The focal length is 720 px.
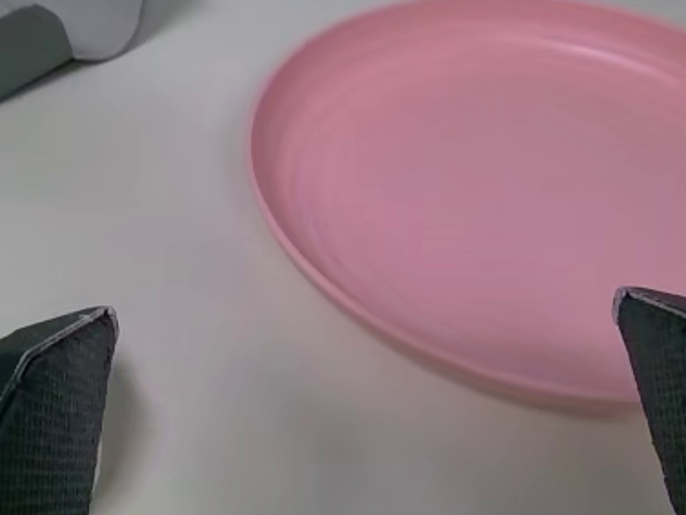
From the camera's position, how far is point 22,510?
0.219ft

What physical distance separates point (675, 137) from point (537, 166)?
0.205 ft

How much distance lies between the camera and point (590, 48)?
0.31m

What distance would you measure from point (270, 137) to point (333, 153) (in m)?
0.03

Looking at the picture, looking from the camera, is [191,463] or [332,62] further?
[332,62]

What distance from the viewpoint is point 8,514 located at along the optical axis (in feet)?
0.21

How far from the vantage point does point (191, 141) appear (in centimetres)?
27.0

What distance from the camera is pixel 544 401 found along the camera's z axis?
7.51 inches

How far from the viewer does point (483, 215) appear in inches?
9.77

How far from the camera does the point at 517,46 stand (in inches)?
12.43

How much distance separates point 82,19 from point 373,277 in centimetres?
19.3

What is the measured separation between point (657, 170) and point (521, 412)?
129 millimetres

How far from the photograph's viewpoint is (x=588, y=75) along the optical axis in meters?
0.31

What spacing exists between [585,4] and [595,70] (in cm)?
2.8

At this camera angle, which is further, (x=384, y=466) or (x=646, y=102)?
(x=646, y=102)

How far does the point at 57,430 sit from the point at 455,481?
122 millimetres

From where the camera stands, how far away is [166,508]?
0.17m

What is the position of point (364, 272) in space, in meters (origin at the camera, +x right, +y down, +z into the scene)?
(0.007, 0.005, 0.225)

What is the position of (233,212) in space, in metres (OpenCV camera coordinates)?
(-0.037, -0.015, 0.243)

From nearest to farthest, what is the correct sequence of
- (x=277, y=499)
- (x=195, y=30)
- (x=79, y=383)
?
(x=79, y=383)
(x=277, y=499)
(x=195, y=30)

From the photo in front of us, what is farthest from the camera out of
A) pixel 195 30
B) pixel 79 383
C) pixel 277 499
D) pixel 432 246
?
pixel 195 30

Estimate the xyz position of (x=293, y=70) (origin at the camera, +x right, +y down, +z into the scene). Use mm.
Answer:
(-19, -71, 273)

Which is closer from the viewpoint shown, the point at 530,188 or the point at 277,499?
the point at 277,499
